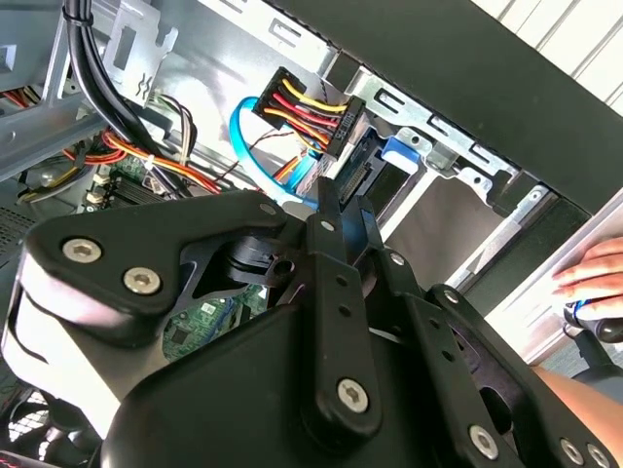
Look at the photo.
- farthest of the spot at pixel (121, 357) and the spot at pixel (410, 34): The spot at pixel (410, 34).
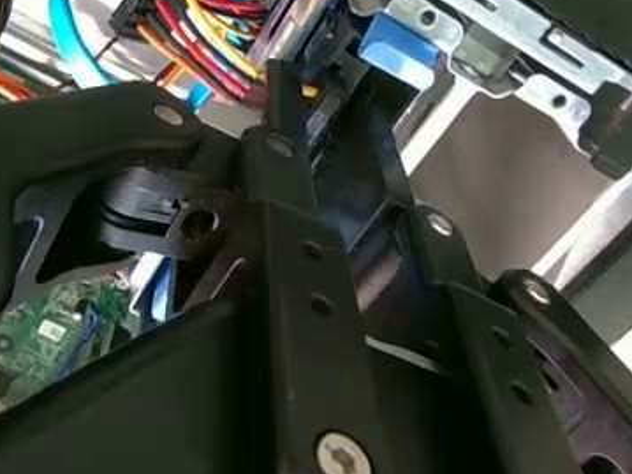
- farthest of the spot at pixel (88, 94) and the spot at pixel (321, 46): The spot at pixel (321, 46).
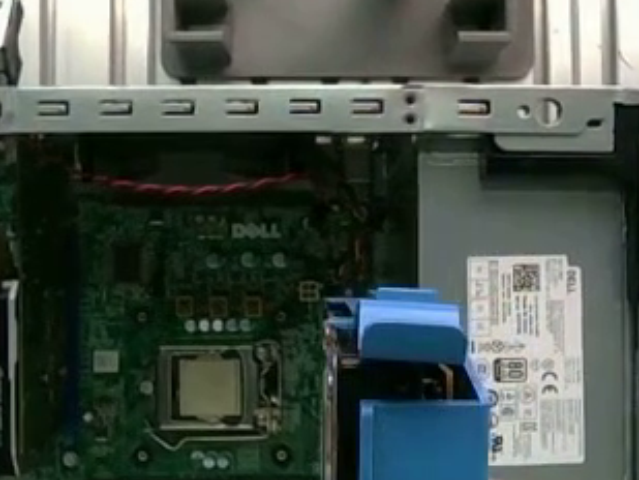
- farthest of the spot at pixel (58, 110) and the spot at pixel (569, 15): The spot at pixel (569, 15).
